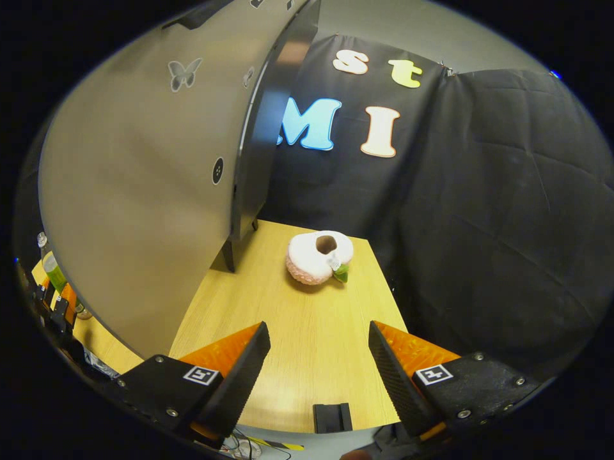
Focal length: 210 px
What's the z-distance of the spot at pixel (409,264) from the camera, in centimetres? Approximately 80.0 centimetres
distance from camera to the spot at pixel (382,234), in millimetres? Approximately 949 millimetres
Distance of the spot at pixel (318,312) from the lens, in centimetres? Approximately 40.7 centimetres
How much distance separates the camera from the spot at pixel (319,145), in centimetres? Approximately 79.8 centimetres
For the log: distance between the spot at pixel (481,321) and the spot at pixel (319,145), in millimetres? Approximately 980 millimetres
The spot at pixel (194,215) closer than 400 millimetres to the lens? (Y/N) Y
